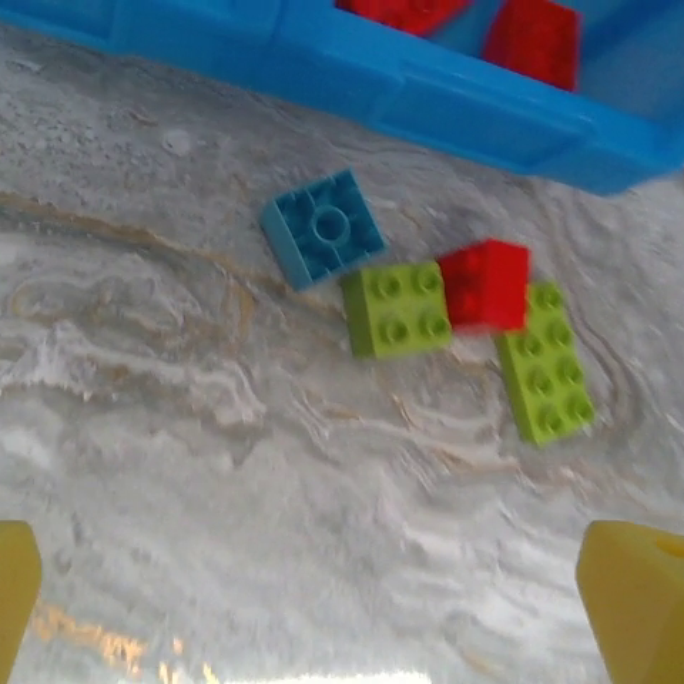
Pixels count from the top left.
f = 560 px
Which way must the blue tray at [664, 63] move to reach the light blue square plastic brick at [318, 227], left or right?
left

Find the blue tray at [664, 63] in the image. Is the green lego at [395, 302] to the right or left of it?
left

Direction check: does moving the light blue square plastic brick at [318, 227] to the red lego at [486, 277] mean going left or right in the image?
right

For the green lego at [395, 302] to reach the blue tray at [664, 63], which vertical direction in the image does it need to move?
up

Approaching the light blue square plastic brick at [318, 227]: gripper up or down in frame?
up

